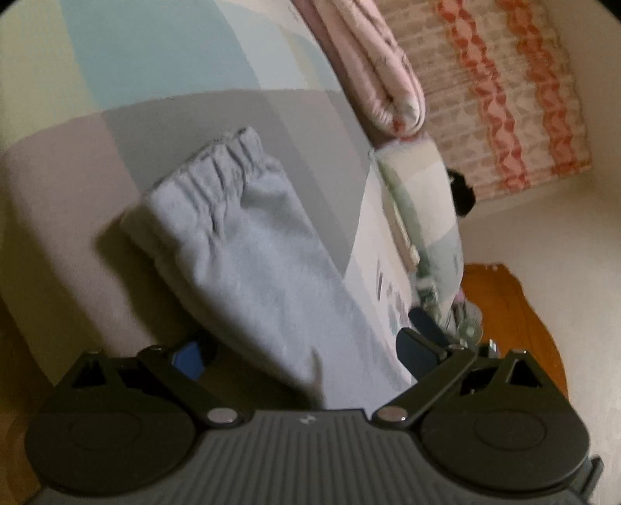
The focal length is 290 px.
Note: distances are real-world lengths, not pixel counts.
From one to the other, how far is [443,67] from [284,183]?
260.8 cm

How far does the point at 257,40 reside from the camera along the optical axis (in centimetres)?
32.0

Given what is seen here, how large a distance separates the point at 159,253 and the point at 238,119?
6.65 inches

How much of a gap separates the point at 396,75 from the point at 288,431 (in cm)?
104.8

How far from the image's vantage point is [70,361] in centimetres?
7.7

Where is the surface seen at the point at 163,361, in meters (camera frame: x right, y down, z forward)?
(-0.049, 0.033, 0.085)

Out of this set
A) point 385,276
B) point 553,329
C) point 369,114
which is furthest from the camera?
point 553,329

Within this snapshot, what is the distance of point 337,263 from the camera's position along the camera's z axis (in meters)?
0.33

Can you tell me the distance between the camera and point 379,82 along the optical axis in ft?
2.79

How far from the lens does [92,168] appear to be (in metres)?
0.10

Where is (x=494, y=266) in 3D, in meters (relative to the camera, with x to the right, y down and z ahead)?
(1.393, 0.029, 1.846)

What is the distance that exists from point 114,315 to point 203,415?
2.73 inches

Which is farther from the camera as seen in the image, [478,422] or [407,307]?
[407,307]

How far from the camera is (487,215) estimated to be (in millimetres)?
2558

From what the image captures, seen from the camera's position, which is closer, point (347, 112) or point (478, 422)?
point (478, 422)

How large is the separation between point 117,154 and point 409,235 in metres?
0.94

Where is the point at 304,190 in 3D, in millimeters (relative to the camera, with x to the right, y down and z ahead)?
(-4, -79, 311)

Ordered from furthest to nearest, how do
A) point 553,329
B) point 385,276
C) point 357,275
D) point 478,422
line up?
1. point 553,329
2. point 385,276
3. point 357,275
4. point 478,422

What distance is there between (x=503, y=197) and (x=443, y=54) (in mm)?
1524

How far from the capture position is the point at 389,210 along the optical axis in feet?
2.50

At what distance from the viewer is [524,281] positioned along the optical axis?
1681mm

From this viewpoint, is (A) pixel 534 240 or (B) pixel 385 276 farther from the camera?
(A) pixel 534 240

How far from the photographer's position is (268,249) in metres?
0.18
